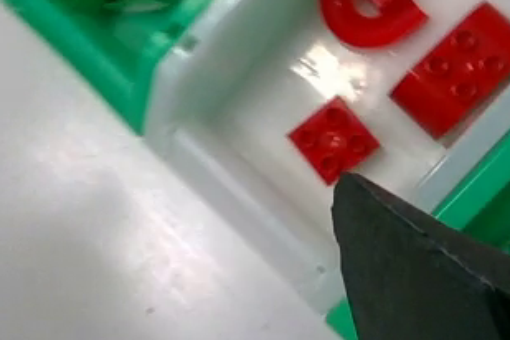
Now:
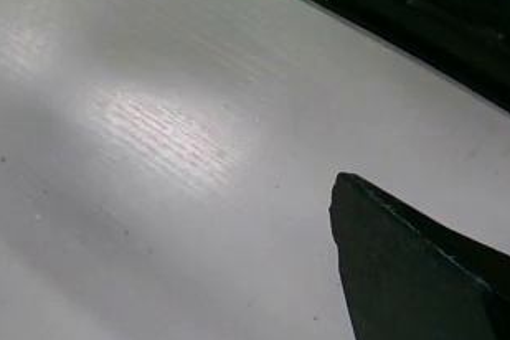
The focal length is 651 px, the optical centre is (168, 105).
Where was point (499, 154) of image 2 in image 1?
out of view
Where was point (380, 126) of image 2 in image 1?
out of view
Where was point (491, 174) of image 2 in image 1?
out of view
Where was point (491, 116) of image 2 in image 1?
out of view
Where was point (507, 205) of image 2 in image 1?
out of view
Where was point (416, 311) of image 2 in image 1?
on the gripper
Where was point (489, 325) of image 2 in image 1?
on the gripper
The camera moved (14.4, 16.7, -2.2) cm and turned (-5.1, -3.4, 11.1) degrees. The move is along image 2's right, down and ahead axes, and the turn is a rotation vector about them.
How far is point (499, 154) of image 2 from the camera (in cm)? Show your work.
In image 1: out of view, so can't triangulate
Depth by eye ≈ 27.5 cm
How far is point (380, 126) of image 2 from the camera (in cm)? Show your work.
In image 1: out of view, so can't triangulate
Depth by eye ≈ 29.4 cm
